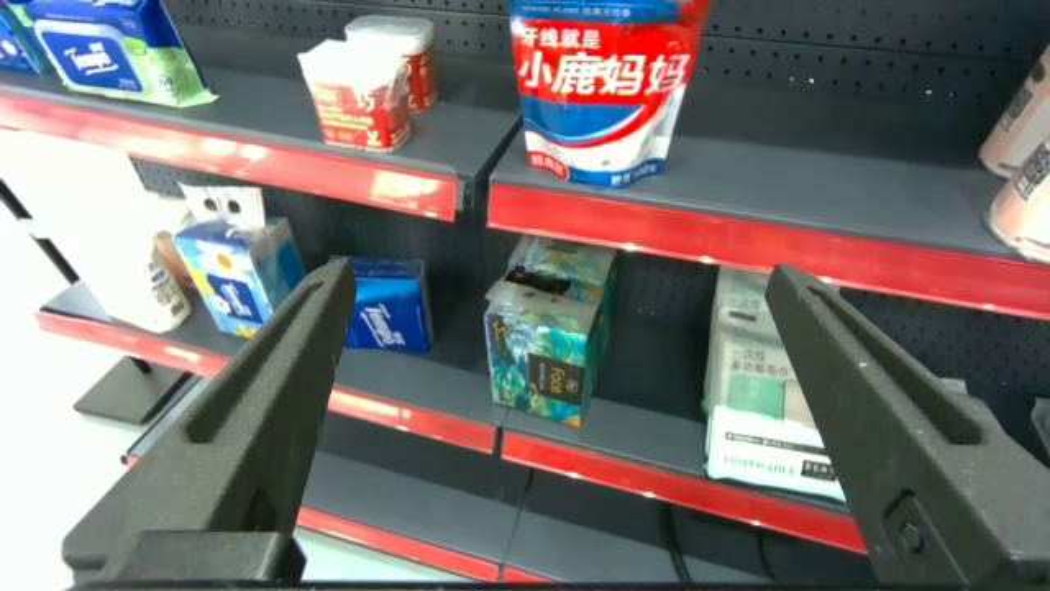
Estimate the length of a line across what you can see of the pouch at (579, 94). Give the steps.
Physical span ~ 13.3 cm
Edges: (519, 94), (683, 94)
Span in the image = 683 - 519 = 164 px
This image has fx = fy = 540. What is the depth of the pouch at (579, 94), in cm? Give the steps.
Depth = focal length * physical span / span in the image = 540 * 13.3 / 164 = 43.8 cm
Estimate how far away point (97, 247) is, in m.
0.757
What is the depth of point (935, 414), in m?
0.082
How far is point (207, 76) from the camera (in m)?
0.624
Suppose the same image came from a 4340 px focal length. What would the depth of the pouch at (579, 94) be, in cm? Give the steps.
Depth = focal length * physical span / span in the image = 4340 * 13.3 / 164 = 352.0 cm
